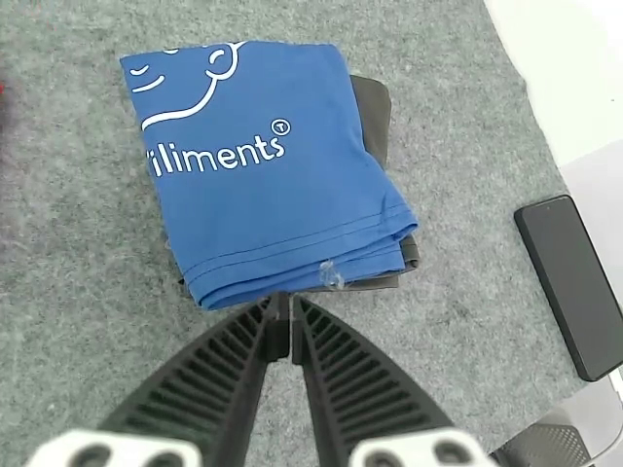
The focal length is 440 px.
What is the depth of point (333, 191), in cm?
28.2
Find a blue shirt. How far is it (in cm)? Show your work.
Pixel: (269, 184)
Edges: (242, 42), (306, 287)
Size in the image = √((306 − 242)² + (287 − 42)²) = 253 px
True size ≈ 16.8 cm
Distance = focal length × true size / size in the image = 440 × 16.8 / 253 = 29.2 cm
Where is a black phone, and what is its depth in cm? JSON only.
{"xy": [569, 271], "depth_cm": 40.9}
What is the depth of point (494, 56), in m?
0.469
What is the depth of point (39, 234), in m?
0.242
